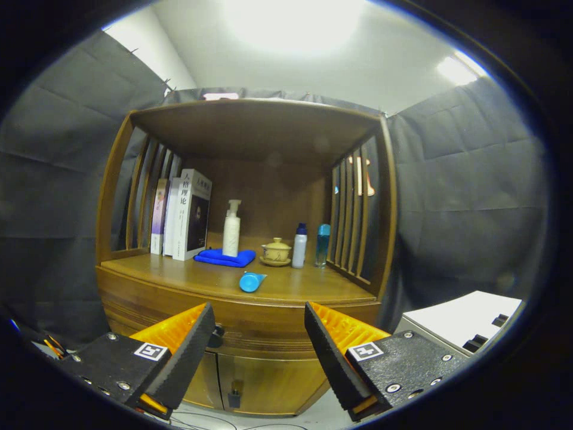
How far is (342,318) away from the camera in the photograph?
0.365 ft

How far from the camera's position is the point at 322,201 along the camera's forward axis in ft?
2.139

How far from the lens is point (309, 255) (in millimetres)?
627

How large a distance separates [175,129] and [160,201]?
0.734ft

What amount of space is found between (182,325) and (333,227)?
0.540 metres

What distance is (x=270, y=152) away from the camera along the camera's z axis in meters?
0.556

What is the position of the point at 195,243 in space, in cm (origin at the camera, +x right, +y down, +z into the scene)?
(-25.5, 9.3, 50.4)

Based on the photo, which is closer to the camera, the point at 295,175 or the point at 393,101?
the point at 295,175

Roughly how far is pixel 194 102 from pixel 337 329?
1.412 feet

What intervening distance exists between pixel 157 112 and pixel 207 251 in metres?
0.410

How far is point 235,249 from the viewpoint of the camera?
1.729 ft

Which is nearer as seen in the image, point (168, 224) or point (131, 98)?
point (168, 224)

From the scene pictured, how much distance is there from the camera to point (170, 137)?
42.1 centimetres

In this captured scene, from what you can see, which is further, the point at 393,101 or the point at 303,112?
the point at 393,101

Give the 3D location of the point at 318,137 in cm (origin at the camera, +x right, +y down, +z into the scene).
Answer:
(8.0, -20.8, 42.6)

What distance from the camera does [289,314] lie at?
262mm

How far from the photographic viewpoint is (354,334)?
0.088m
